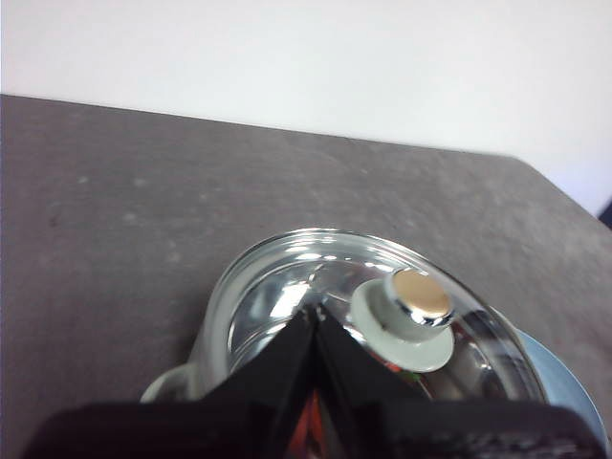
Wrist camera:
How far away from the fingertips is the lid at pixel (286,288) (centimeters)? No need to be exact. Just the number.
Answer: 21
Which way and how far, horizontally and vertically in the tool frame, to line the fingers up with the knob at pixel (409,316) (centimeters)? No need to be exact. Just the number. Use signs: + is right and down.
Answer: [5, 6]
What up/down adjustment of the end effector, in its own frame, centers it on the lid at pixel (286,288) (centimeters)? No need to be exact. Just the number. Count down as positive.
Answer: 9
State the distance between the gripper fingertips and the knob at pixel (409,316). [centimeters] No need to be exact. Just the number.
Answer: 13
